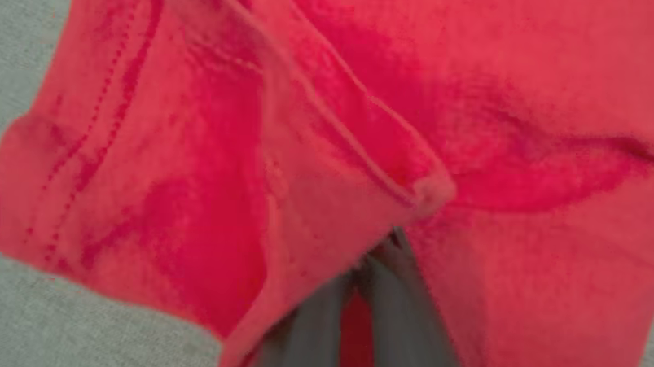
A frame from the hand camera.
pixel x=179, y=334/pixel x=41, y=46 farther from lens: pixel x=41, y=46
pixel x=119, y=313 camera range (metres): 0.15
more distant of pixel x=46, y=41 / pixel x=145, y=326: pixel x=46, y=41
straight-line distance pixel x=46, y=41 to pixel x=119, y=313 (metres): 0.12
